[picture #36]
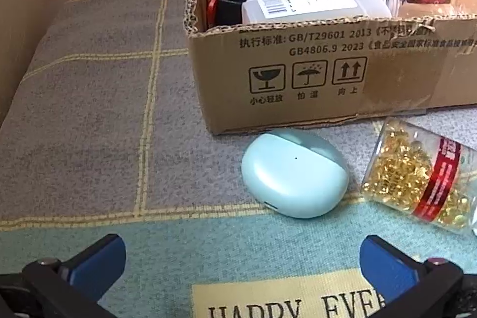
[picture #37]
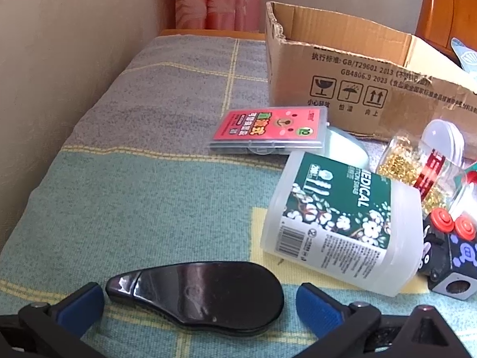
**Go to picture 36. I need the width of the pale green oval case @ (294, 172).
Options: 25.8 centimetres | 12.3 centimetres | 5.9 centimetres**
5.9 centimetres

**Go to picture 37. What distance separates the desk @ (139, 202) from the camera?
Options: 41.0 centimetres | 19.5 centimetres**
19.5 centimetres

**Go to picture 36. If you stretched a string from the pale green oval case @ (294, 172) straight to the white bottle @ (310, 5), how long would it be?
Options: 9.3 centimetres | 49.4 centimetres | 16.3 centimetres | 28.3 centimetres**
9.3 centimetres

